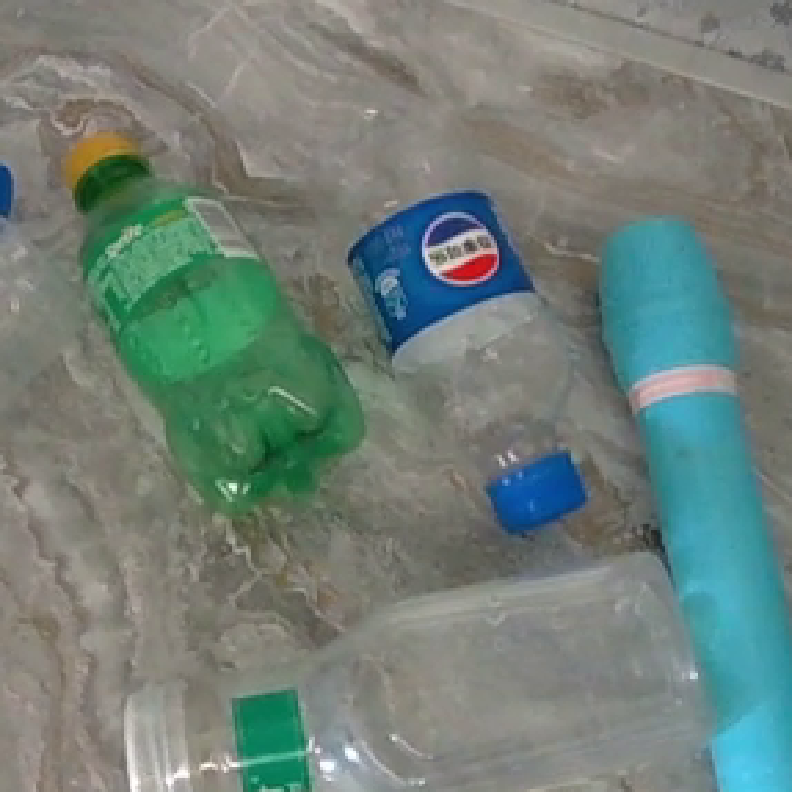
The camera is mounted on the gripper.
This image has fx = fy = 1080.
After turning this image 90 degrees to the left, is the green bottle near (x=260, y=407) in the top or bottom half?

Bottom

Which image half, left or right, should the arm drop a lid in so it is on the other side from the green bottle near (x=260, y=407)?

Right

